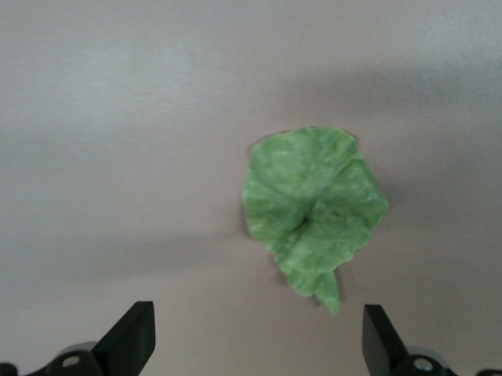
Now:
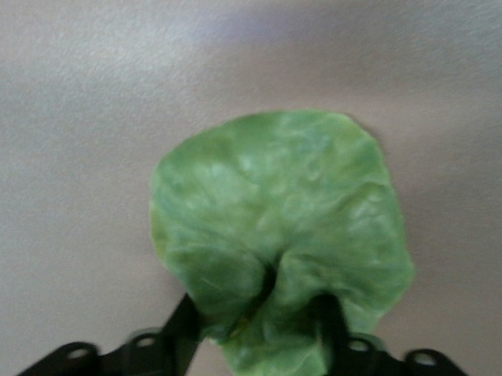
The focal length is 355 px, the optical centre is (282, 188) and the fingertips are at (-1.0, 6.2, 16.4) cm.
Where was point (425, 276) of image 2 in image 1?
[393, 208]
